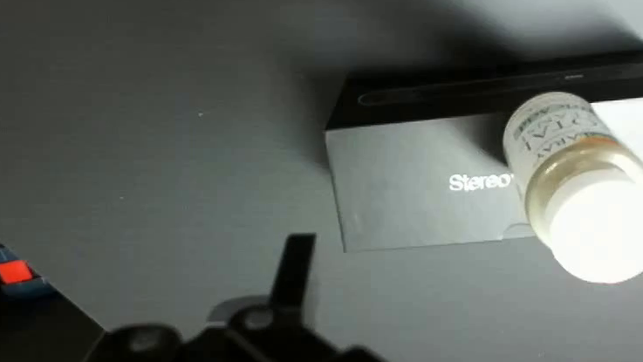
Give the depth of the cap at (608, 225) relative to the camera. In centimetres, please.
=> 21.8 centimetres
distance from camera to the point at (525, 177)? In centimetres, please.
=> 25.7 centimetres
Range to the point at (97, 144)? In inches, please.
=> 18.7 inches
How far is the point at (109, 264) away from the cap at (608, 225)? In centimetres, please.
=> 40.3 centimetres
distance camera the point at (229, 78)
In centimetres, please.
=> 44.1 centimetres
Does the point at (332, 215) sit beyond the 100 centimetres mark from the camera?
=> no
